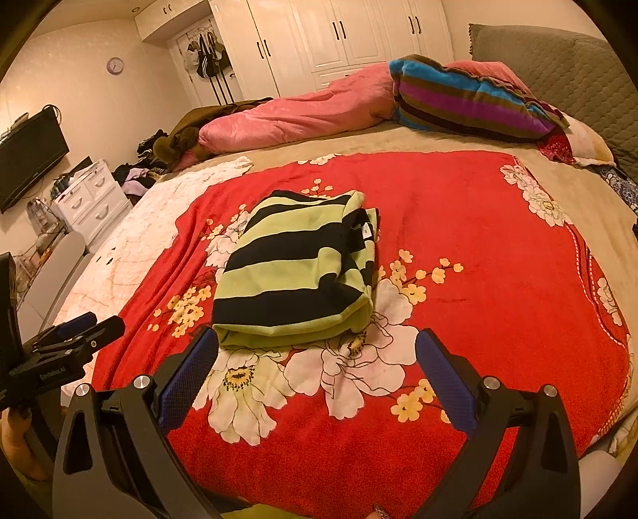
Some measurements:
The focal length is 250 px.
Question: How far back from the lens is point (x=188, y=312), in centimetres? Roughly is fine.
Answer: 35 cm

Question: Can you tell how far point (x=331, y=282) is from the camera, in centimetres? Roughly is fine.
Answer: 24 cm

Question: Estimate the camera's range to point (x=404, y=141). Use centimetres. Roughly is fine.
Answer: 64 cm

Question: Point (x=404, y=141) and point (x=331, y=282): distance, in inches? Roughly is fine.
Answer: 24 in

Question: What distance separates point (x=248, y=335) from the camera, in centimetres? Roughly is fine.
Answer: 27 cm

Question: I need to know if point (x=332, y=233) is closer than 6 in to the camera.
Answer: no

